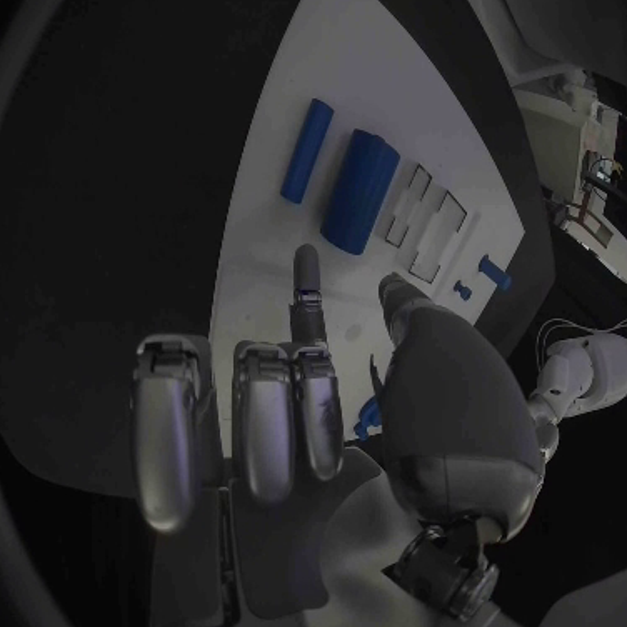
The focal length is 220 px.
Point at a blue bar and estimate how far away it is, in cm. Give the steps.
Position in the image: (314, 130)
Edges: (289, 199), (323, 103)
Size in the image = sqrt((323 - 289)^2 + (199 - 103)^2) = 102 px
Physical size: about 5.1 cm
Depth = focal length * physical size / size in the image = 220 * 5.1 / 102 = 11.0 cm
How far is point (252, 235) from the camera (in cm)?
14.0
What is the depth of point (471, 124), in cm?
16.1
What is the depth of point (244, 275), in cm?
14.2
